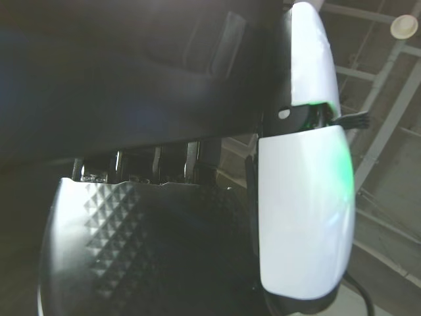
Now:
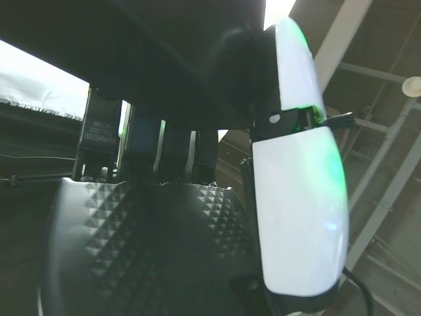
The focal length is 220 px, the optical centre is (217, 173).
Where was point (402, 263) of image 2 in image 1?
[386, 212]
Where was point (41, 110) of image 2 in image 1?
out of view
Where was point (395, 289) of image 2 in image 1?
[379, 236]
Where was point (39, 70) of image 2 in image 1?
out of view
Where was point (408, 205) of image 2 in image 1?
[394, 155]
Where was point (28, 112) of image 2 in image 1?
out of view
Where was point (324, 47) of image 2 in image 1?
out of view
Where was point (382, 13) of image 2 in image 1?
out of view
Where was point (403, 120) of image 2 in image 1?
[391, 66]
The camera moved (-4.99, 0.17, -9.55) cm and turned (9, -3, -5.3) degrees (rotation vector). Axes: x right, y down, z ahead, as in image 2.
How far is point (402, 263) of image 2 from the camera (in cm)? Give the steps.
In image 1: (386, 212)
Lens distortion: too large to triangulate
Depth by eye ≈ 200.9 cm
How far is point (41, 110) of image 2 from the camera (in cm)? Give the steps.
In image 1: out of view, so can't triangulate
Depth by eye ≈ 36.7 cm
